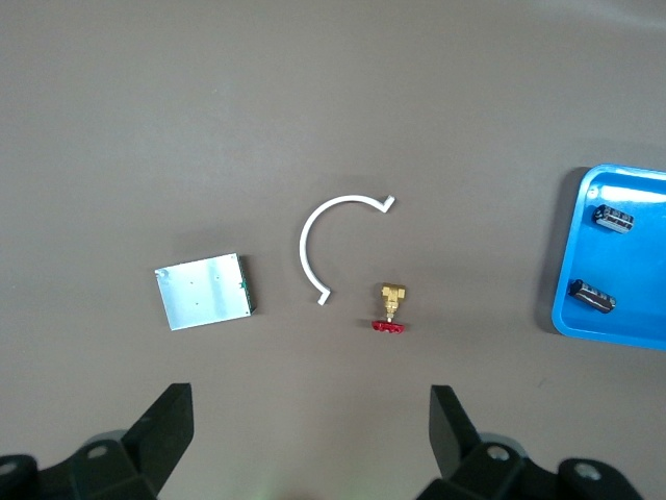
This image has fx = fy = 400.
How far is the tray at pixel (574, 261) from me, looking through this camera in meters? Round it.
Answer:
0.63 m
How far away does the point at (202, 231) sit from the point where this was shot in meters? Round it.
Answer:
0.64 m
Is the separation between the point at (635, 146) and the camera under 0.8 m?
Answer:
yes
The point at (526, 411) is how far from the tray at pixel (574, 261) in meters? Round it.
Answer:
0.26 m
How much distance separates the camera from the point at (329, 93) in meters? Round it.
Answer:
0.61 m
Tell me the distance from the viewpoint to the point at (349, 65). (in meters) Round it.
Answer:
0.60 m
